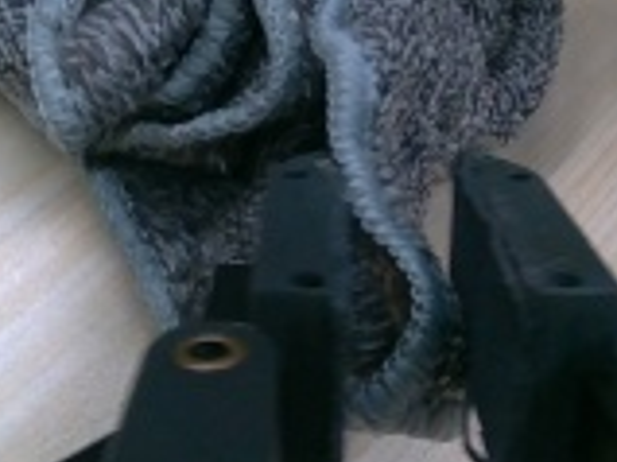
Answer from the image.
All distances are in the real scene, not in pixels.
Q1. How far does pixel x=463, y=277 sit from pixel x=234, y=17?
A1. 7.0cm

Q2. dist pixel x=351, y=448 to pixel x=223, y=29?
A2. 7.6cm

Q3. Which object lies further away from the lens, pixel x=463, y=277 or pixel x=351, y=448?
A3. Pixel x=351, y=448

